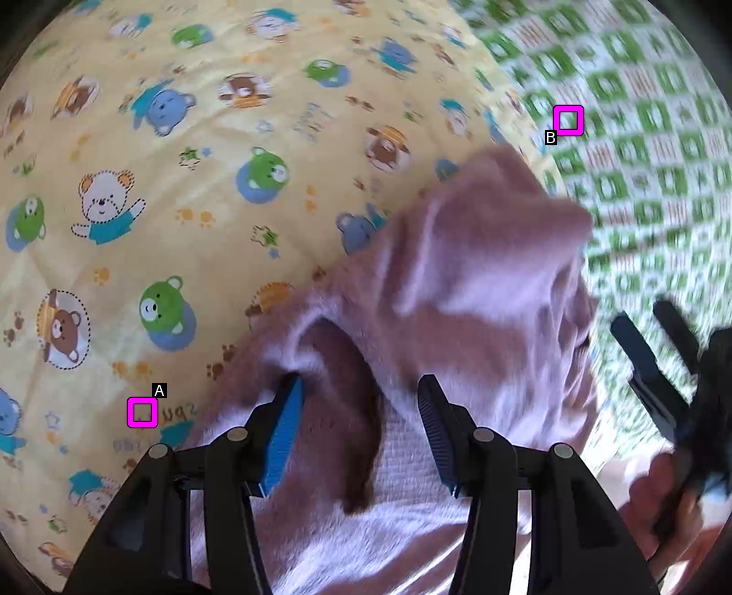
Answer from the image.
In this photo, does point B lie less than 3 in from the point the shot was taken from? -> no
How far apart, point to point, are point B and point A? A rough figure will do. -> 16 in
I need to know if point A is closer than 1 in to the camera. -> no
